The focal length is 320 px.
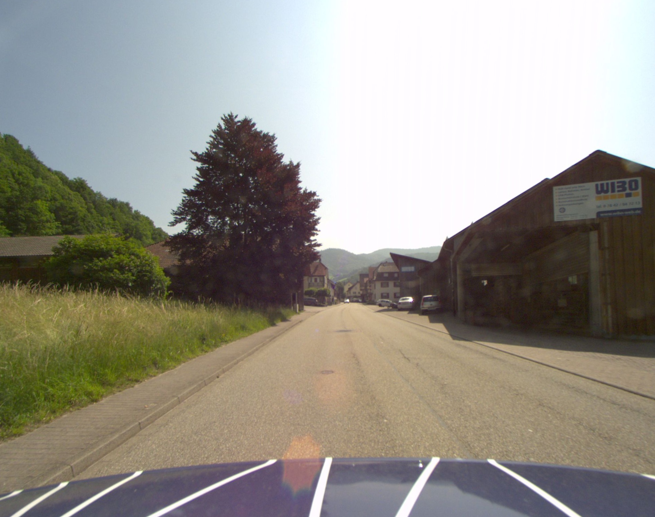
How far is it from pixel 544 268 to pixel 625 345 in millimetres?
7971

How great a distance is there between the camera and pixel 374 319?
22.7 m

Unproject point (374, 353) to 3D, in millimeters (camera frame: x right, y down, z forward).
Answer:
(1362, 2785, 8906)

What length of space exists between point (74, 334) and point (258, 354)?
4643 millimetres

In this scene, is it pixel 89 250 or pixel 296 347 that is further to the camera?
pixel 89 250

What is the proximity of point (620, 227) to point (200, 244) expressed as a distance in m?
21.0

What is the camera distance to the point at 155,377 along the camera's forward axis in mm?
6081

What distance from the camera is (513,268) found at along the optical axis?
2201cm

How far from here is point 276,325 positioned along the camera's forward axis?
58.8 ft

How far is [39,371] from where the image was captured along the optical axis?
13.9 feet

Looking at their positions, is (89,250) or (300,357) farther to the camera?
(89,250)

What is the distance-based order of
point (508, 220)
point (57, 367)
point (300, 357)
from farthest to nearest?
point (508, 220), point (300, 357), point (57, 367)

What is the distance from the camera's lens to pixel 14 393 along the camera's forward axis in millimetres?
3814

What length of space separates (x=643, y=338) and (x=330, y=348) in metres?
12.6

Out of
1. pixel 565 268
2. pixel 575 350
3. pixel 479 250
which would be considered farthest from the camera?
pixel 479 250

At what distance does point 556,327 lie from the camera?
66.2 feet

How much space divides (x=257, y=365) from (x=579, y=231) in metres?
14.9

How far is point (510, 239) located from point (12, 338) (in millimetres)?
18350

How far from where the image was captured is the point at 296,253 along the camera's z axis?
19.7 m

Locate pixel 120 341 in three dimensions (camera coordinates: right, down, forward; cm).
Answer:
(-422, 170, 631)

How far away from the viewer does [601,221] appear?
13279 millimetres

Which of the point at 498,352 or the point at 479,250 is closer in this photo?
the point at 498,352

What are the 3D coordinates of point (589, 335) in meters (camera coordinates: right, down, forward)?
(12.51, 3.71, 14.67)
